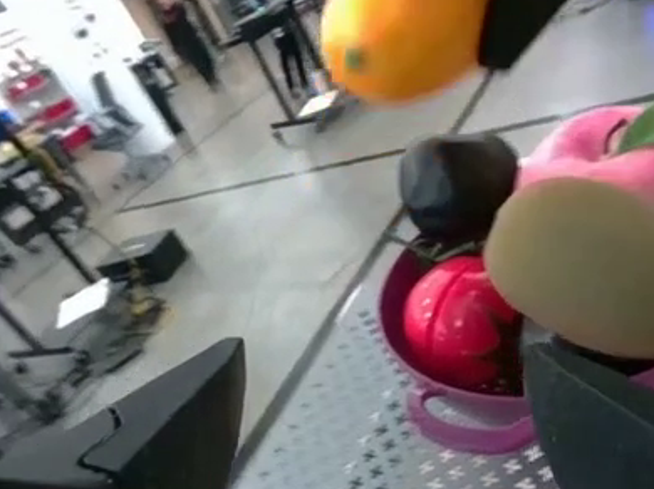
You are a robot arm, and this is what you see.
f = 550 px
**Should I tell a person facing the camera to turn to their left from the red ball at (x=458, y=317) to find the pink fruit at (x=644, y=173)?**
yes

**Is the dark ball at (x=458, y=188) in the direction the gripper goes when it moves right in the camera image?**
yes

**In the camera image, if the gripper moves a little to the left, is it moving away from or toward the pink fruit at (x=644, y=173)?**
away from

